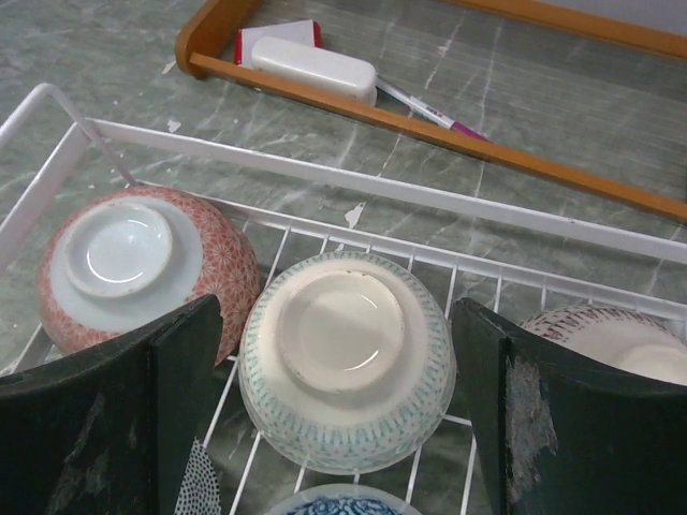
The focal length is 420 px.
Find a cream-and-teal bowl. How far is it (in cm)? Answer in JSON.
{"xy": [345, 359], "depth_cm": 17.1}
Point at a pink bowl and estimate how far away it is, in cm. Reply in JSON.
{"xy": [145, 268], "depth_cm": 19.0}
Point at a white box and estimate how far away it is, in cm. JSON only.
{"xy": [312, 64], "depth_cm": 33.0}
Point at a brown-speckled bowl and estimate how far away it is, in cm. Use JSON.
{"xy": [612, 344], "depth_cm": 18.5}
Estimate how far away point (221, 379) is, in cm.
26.9
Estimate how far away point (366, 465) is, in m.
0.19
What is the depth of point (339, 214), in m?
0.32
